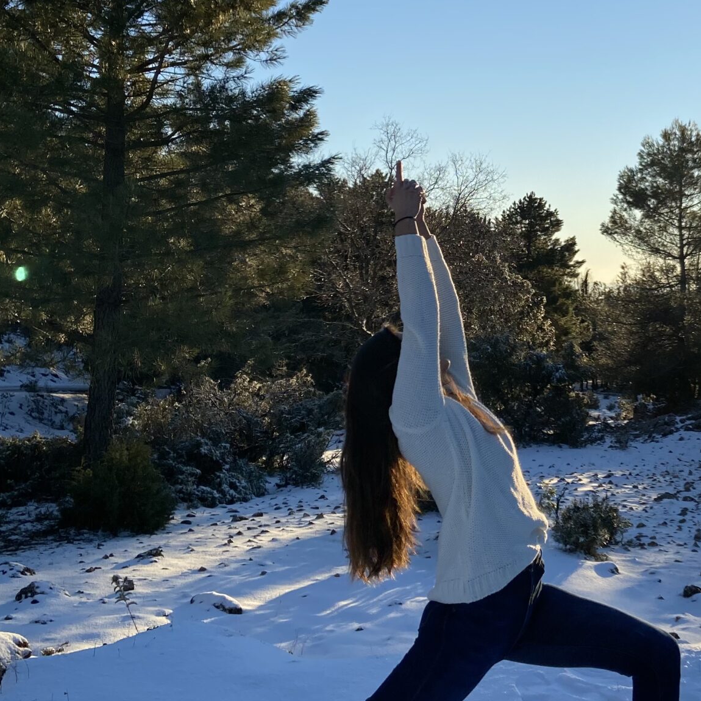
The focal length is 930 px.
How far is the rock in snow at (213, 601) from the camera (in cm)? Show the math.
Opposite edges: (192, 595), (244, 609)
Physical size ≈ 35.8 cm
Size in pixels = √((244 - 192)² + (609 - 595)²) = 54 px
Distance from the camera = focal length · physical size / size in pixels = 930 · 35.8 / 54 = 616.6 cm
